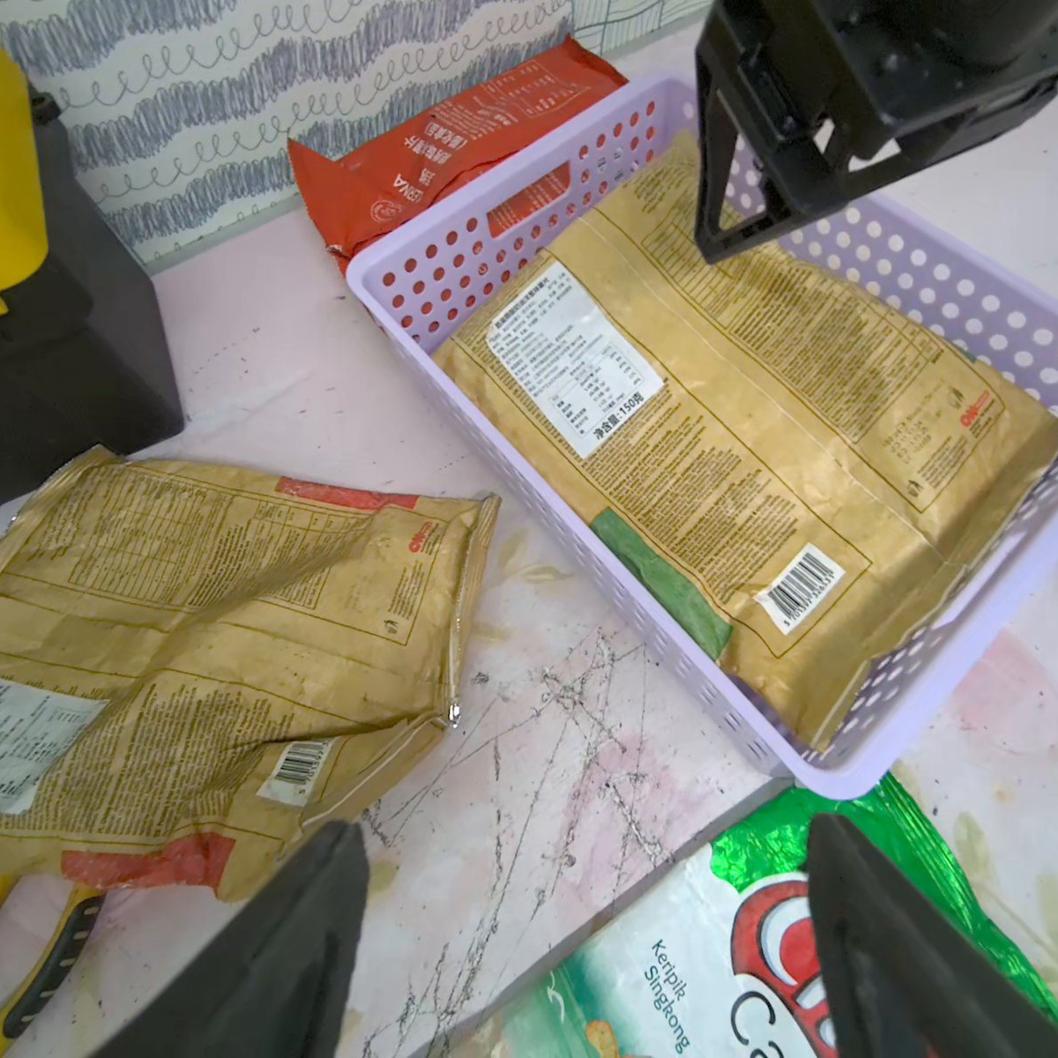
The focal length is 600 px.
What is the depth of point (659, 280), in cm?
32.9
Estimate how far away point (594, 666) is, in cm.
31.2
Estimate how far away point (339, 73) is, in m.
0.457
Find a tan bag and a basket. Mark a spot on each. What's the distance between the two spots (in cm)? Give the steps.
Tan bag: pixel (199, 674), depth ~ 27.6 cm
Basket: pixel (446, 262), depth ~ 36.2 cm
Offset across the image ~ 23.3 cm
Depth offset = 36.2 - 27.6 = 8.6 cm
Distance = sqrt(offset across the image**2 + depth offset**2) = sqrt(23.3**2 + 8.6**2) = 24.8 cm
